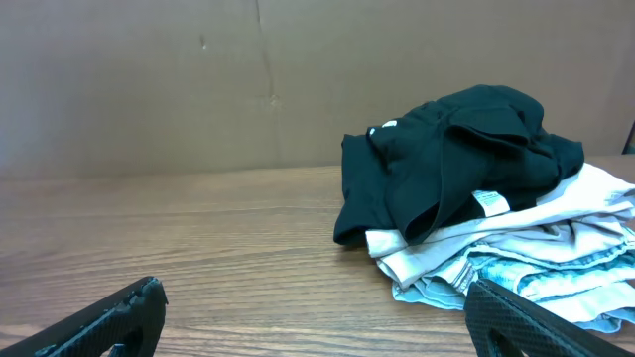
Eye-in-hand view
Euclidean distance to the black cloth at (470, 144) from fingertips	10.1 in.
